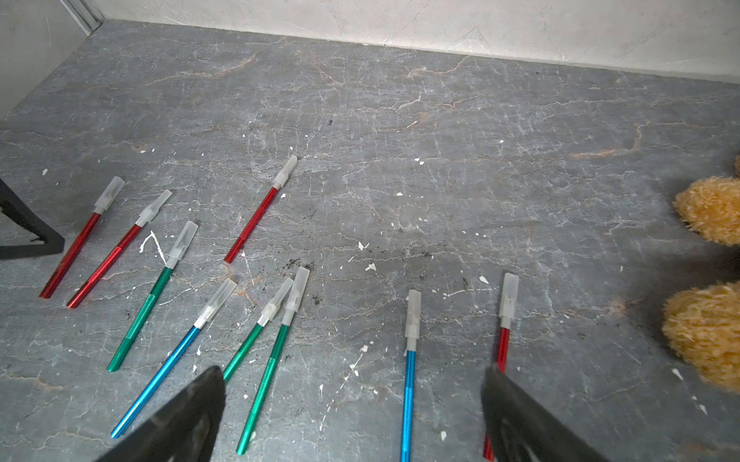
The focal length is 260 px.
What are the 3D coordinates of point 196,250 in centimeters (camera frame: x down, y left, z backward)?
(2.0, 17.5, -28.5)

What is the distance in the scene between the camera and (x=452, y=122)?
13.64 inches

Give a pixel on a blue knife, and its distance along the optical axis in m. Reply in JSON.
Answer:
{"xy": [407, 400], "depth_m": 0.212}

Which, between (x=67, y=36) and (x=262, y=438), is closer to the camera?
(x=262, y=438)

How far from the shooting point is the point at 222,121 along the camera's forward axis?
36.7 cm

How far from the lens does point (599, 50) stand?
388 millimetres

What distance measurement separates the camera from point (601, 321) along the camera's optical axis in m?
0.236

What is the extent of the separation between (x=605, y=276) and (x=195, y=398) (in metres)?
0.340

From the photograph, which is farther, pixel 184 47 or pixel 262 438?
pixel 184 47

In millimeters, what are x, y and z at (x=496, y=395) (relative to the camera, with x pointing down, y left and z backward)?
(50, -46, -85)

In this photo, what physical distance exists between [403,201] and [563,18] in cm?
35.4

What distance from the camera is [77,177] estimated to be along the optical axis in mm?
337

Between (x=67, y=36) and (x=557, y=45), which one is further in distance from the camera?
(x=67, y=36)

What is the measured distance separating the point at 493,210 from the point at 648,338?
0.535ft

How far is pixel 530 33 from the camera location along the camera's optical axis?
0.391m

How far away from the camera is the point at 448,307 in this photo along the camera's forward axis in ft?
0.811

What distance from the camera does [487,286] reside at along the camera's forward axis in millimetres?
253

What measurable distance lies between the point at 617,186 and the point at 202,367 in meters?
0.470
